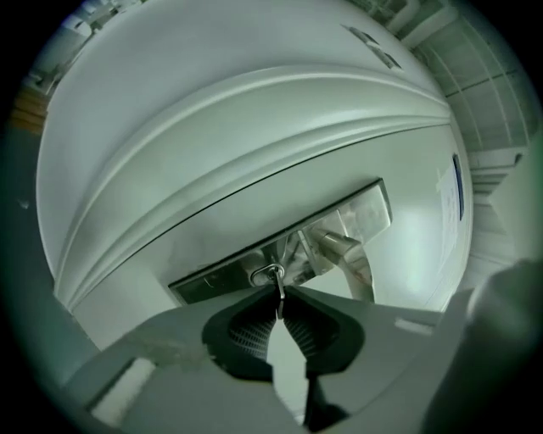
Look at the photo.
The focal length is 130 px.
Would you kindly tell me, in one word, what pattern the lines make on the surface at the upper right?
Grid
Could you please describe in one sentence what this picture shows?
A fisheye view shows a gripper in front of a large, pale, smooth surface with a shiny rectangular metal fitting on it.
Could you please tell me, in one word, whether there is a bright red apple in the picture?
No
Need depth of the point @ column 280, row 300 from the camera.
That's 0.095 m.
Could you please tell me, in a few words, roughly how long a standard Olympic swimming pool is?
50 metres
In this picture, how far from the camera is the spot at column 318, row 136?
Estimated at 0.125 m.
